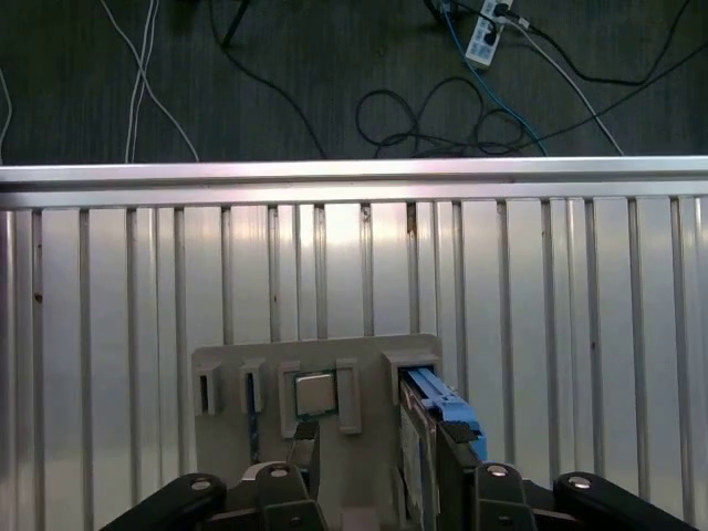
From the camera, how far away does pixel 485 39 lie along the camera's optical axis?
1.240 meters

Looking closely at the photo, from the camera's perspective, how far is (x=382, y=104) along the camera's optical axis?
123.8 cm

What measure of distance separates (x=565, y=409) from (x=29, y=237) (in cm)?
48.7

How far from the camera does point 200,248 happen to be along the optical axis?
14.75 inches

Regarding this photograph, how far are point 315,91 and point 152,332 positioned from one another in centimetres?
102.7

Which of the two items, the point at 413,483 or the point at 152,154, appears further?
the point at 152,154

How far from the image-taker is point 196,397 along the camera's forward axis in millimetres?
343

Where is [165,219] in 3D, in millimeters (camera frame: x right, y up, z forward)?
(-159, 44, 373)

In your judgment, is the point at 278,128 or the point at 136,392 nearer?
the point at 136,392

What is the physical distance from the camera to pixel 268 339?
374 millimetres

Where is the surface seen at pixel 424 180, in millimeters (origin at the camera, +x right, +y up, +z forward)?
(64, 78, 384)

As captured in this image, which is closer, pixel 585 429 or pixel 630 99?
pixel 585 429

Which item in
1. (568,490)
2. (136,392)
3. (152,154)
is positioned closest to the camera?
(568,490)

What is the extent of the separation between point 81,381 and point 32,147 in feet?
3.755

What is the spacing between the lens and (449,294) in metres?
0.381

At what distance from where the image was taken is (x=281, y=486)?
0.103 metres

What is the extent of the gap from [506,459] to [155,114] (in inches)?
48.47

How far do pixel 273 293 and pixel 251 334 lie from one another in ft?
0.129

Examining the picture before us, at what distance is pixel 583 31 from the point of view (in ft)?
4.182

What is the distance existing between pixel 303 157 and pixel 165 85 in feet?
1.433

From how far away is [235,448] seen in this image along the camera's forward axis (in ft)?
1.179

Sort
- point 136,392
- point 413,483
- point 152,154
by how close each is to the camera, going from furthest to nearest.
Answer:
point 152,154 → point 136,392 → point 413,483

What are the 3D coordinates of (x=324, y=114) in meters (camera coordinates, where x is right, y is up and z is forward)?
(-0.075, 0.438, 1.229)
